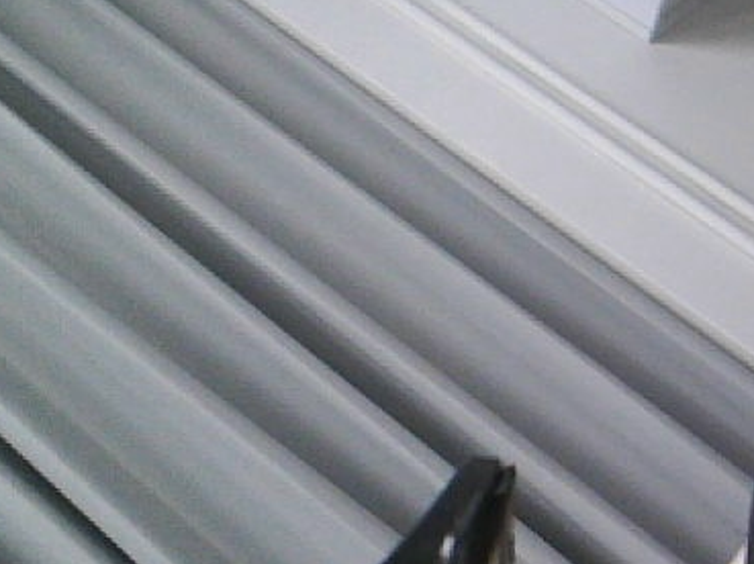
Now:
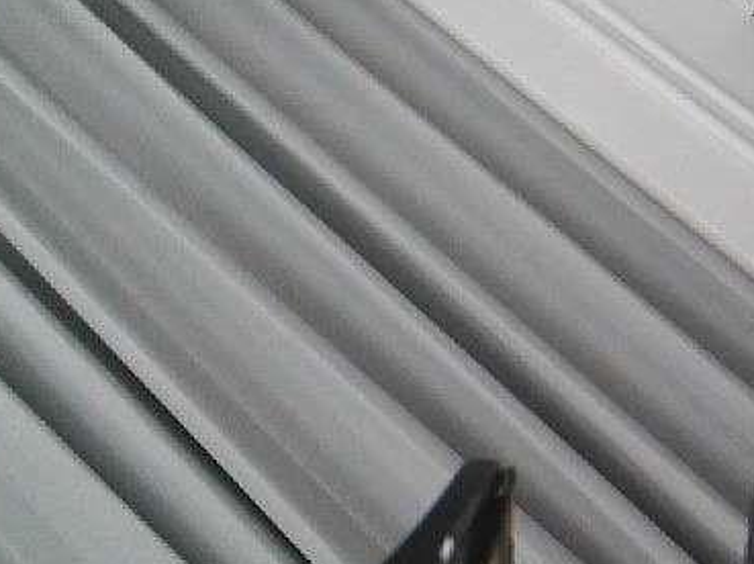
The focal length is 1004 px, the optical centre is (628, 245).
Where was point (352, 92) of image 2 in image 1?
[239, 140]
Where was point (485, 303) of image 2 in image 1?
[389, 351]
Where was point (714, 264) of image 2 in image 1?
[625, 295]
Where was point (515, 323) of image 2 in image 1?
[423, 370]
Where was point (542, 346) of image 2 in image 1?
[452, 391]
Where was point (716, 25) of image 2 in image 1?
[614, 55]
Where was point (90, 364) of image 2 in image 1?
out of view
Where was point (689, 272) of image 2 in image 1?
[601, 305]
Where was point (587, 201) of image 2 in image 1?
[492, 238]
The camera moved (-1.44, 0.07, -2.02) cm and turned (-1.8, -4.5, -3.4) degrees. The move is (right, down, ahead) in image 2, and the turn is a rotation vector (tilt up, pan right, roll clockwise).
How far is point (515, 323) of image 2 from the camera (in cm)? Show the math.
Same point in image 1: (423, 370)
Lens distortion: small
Without the rotation = (423, 370) rotated by (1.8, 4.5, 3.4) degrees = (499, 327)
Shift in x = 499 - 515 = -16 px
Pixels from centre = 499 - 628 = -129 px
Depth = (focal length · move right - pixels from centre · move ahead) / shift = (1004 · (-1.44) - (-129) · (-2.02)) / (-16) = (-1445.76 - 260.58) / (-16) = -1706.34 / (-16) = 106.6 cm
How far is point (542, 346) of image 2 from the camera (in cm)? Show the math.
Same point in image 1: (452, 391)
Lens distortion: small
Without the rotation = (452, 391) rotated by (1.8, 4.5, 3.4) degrees = (526, 349)
Shift in x = 526 - 542 = -16 px
Pixels from centre = 526 - 628 = -102 px
Depth = (focal length · move right - pixels from centre · move ahead) / shift = (1004 · (-1.44) - (-102) · (-2.02)) / (-16) = (-1445.76 - 206.04) / (-16) = -1651.8 / (-16) = 103.2 cm
